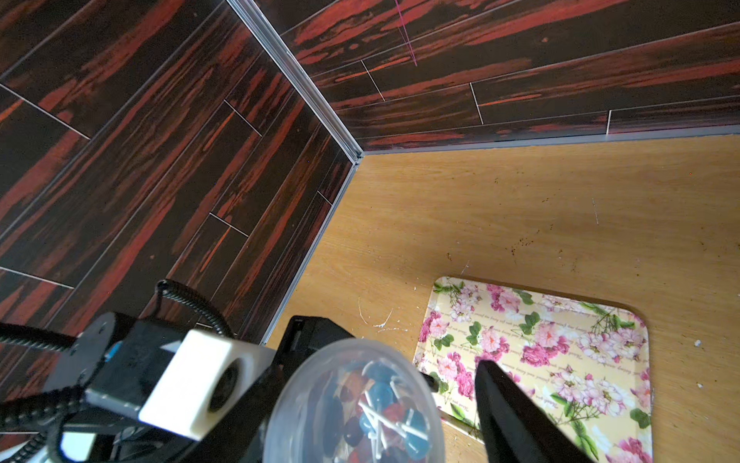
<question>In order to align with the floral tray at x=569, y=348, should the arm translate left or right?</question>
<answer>right</answer>
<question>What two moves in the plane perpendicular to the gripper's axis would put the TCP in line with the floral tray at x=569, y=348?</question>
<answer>right 27.0 centimeters and down 21.3 centimeters</answer>
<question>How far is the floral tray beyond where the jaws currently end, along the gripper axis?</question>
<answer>19.5 centimeters</answer>
